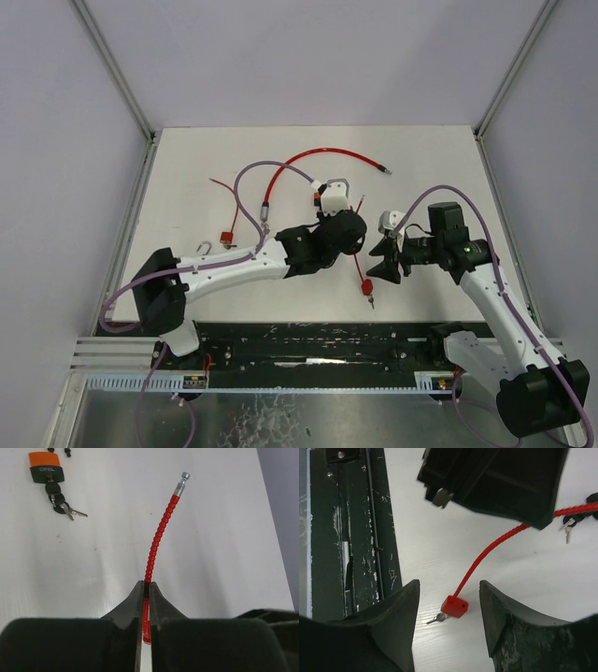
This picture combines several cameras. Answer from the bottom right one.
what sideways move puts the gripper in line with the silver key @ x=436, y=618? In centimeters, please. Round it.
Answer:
left by 2
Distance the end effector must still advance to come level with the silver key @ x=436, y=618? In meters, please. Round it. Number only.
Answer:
0.04
